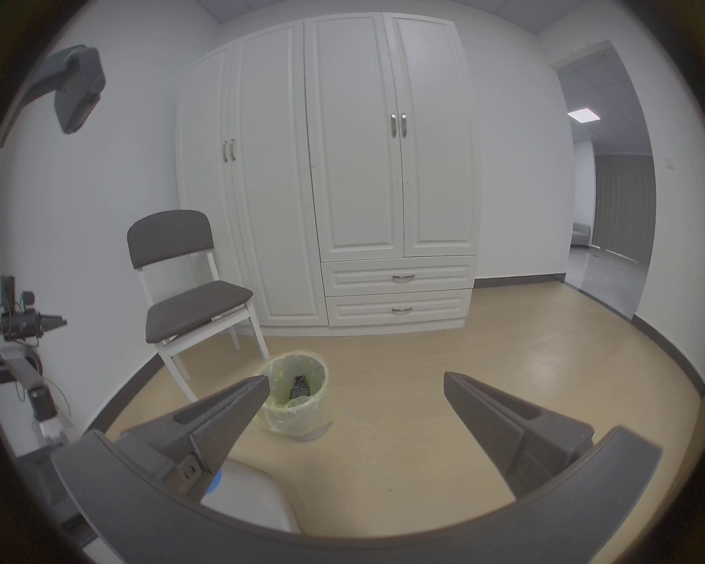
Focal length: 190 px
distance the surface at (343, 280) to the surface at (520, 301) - 145.4cm
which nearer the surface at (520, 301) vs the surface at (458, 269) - the surface at (458, 269)
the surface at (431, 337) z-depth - 99.4cm
